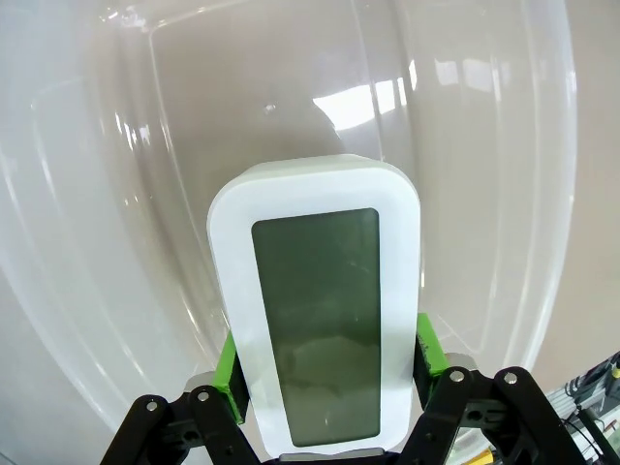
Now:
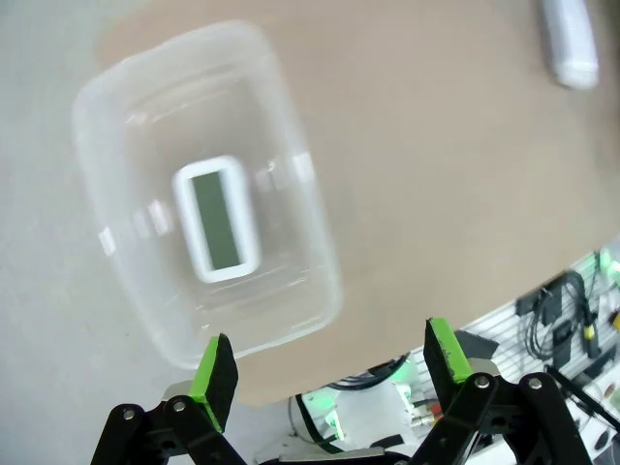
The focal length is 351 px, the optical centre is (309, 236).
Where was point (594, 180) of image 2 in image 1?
out of view
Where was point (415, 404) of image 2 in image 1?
hidden
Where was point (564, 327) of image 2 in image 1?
[600, 367]
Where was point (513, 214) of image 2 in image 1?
out of view
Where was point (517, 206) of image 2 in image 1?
out of view
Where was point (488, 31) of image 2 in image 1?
out of view
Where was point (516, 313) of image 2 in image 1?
hidden
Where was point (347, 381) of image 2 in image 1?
hidden
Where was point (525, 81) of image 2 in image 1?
out of view
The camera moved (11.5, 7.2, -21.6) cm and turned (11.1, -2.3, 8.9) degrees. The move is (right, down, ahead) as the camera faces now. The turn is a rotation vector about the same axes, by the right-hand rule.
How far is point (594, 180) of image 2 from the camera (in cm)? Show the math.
Match in image 1: out of view, so can't triangulate
Estimated depth: about 48.4 cm
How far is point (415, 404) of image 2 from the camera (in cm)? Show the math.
Match in image 1: hidden, so can't triangulate
Estimated depth: about 65.7 cm
